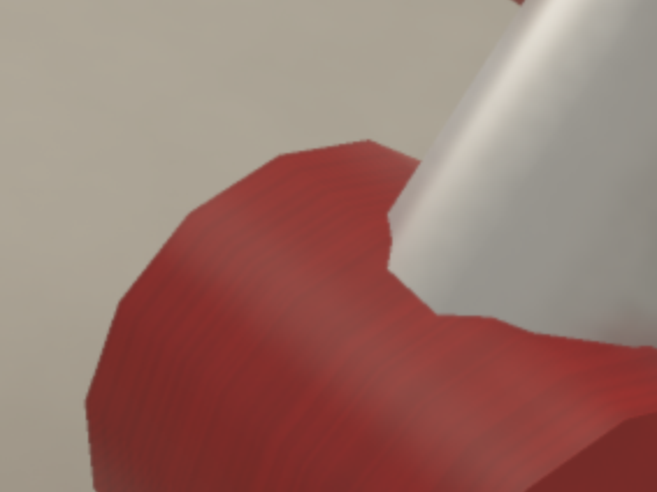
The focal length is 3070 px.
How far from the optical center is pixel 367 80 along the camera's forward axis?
1184 millimetres

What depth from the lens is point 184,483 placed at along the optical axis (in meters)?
0.627

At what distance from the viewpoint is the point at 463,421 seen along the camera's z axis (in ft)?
1.914

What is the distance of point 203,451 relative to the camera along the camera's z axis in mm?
623

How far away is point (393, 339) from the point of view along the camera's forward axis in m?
0.604
